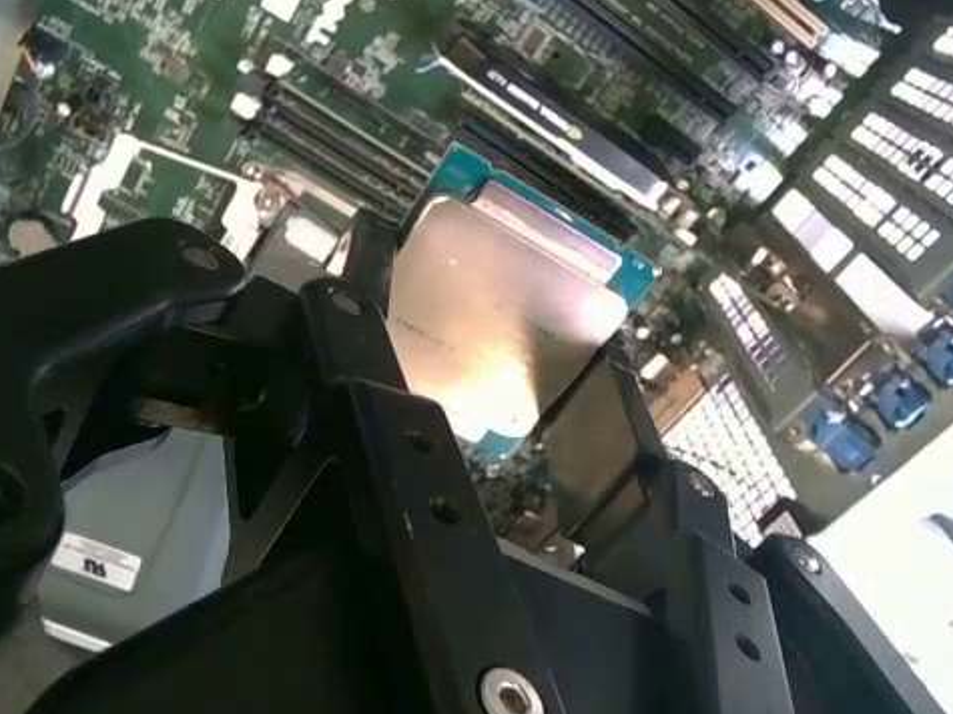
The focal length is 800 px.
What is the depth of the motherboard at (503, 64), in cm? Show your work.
Actual size ~ 33.1 cm
Opposite edges: (29, 68), (870, 61)
Size in the image = sqrt((870 - 29)**2 + (68 - 61)**2) = 841 px
Distance = focal length * actual size / size in the image = 800 * 33.1 / 841 = 31.5 cm
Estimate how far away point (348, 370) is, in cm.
10.0
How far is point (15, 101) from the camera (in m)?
0.315
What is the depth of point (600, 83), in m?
0.316
